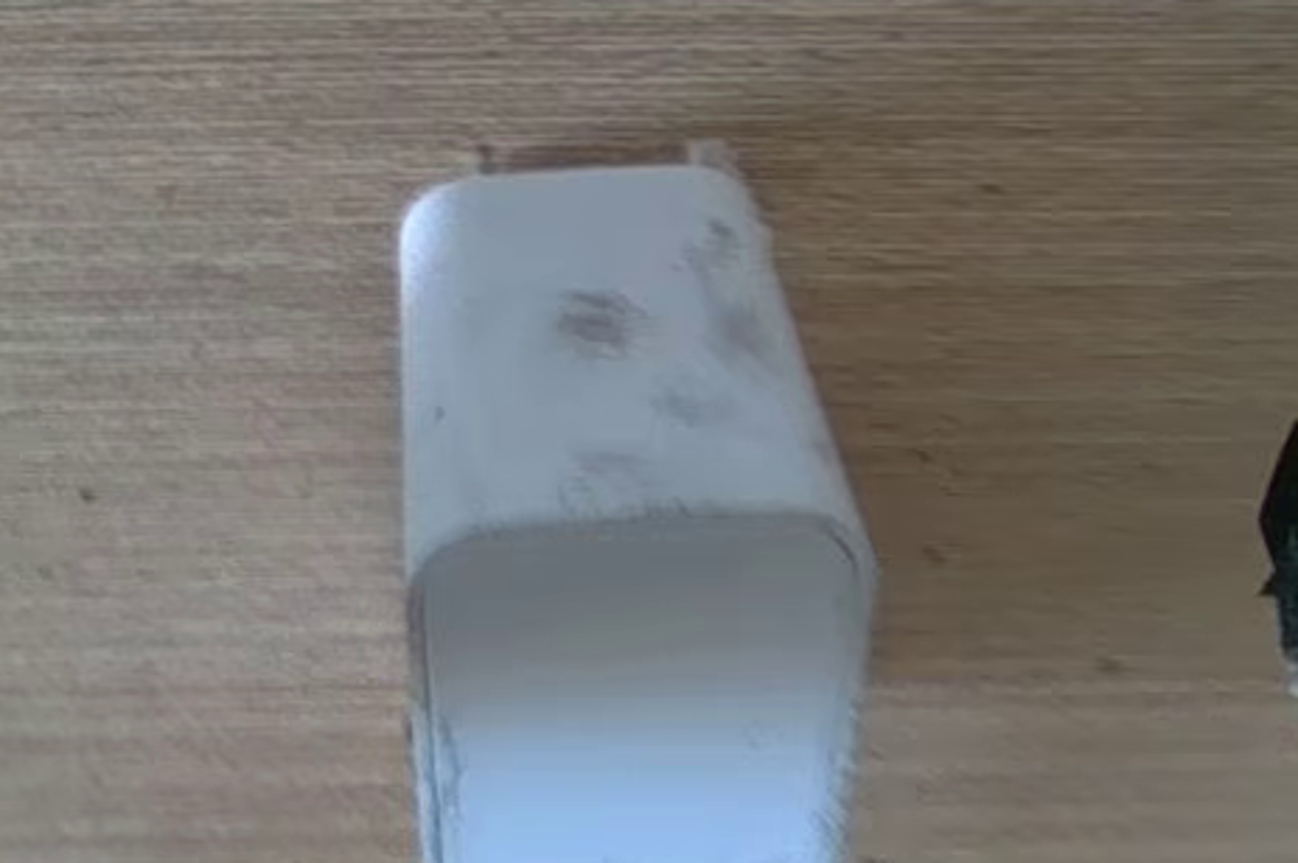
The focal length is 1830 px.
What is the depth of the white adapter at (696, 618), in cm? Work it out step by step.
Real size ≈ 2.9 cm
Opposite edges: (408, 633), (873, 610)
Size in pixels = sqrt((873 - 408)^2 + (633 - 610)^2) = 466 px
Distance = focal length * real size / size in pixels = 1830 * 2.9 / 466 = 11.4 cm
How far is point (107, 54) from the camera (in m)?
0.151
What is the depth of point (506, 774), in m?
0.117
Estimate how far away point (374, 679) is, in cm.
17.0
